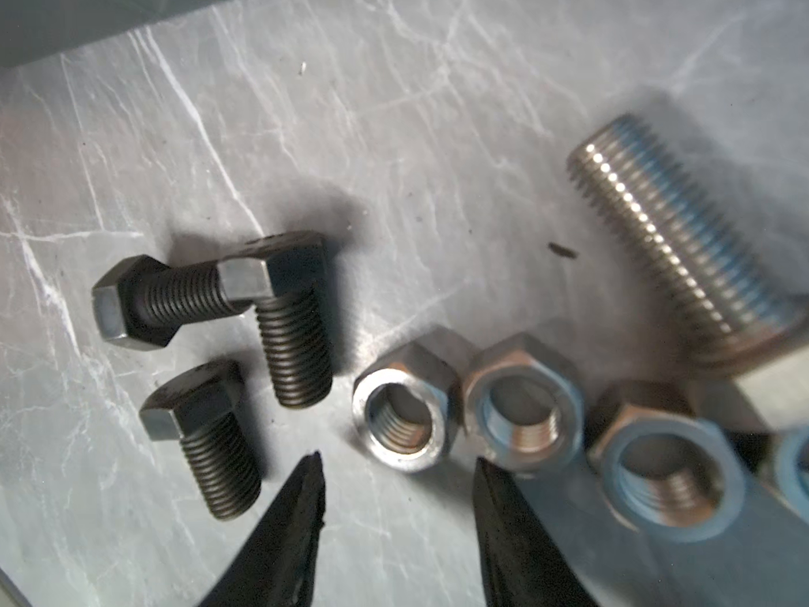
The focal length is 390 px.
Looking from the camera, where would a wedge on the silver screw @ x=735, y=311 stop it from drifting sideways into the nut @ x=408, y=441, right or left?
left
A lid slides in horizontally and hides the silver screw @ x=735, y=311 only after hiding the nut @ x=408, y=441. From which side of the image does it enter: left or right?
left
